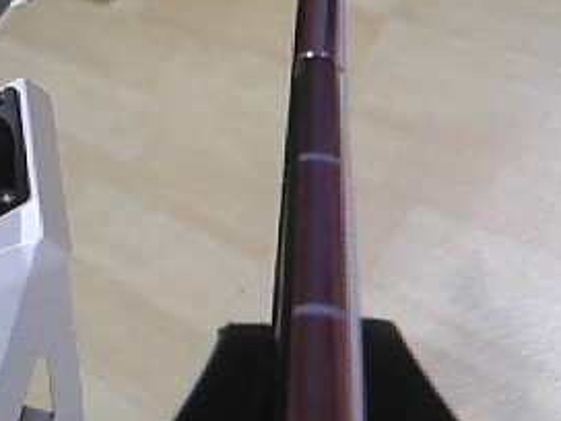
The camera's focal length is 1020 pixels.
The distance from the camera to the surface at 467,201 is 1.3 m.
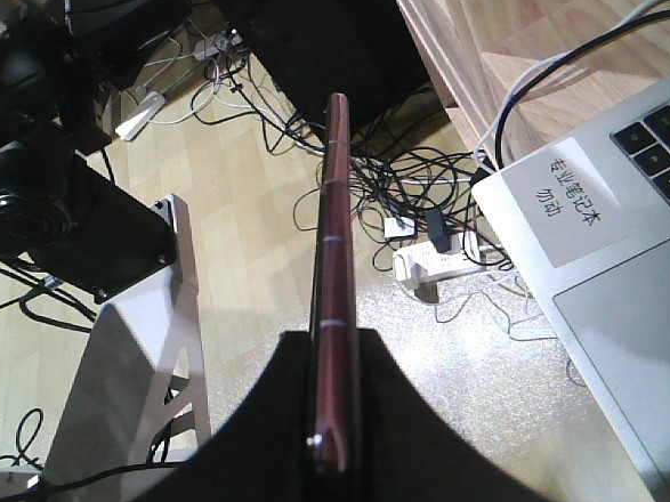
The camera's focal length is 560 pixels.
The distance from the camera to the surface at 519,365 is 1.1 m.
